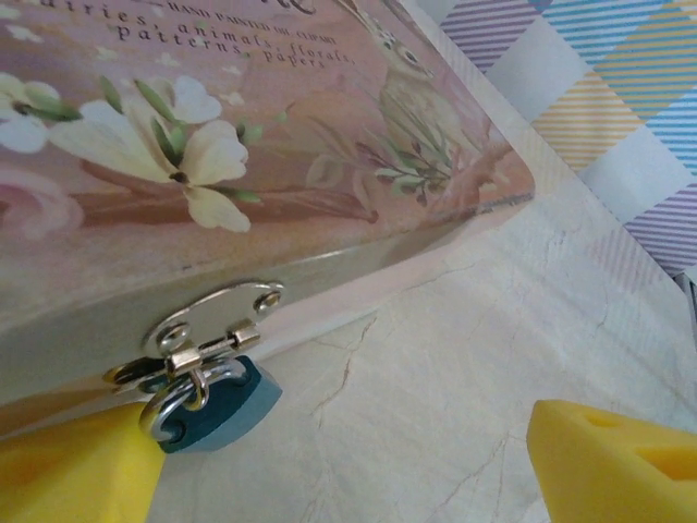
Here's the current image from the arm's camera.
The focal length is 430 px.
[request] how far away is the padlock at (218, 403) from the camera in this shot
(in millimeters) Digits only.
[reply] 90
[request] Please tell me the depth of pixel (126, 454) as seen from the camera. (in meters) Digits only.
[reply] 0.08
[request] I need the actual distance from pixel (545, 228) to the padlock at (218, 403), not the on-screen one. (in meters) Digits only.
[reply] 0.33
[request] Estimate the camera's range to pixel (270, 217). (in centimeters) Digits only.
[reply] 7
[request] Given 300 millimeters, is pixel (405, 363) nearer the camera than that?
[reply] Yes.
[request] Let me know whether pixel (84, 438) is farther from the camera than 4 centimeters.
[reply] Yes.
